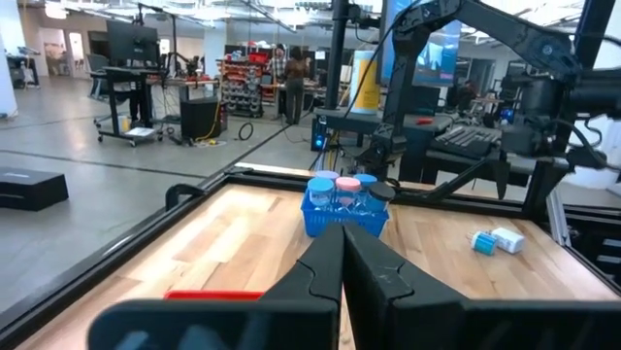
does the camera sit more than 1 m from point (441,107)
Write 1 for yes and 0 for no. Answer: 1
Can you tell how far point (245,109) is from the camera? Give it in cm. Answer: About 537.4 cm.
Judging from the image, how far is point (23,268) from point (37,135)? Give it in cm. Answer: Around 326.1 cm, point to point.
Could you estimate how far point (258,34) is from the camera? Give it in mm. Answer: That's 5112 mm.
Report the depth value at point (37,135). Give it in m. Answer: It's 3.996 m away.
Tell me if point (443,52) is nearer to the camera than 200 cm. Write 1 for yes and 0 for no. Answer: 1
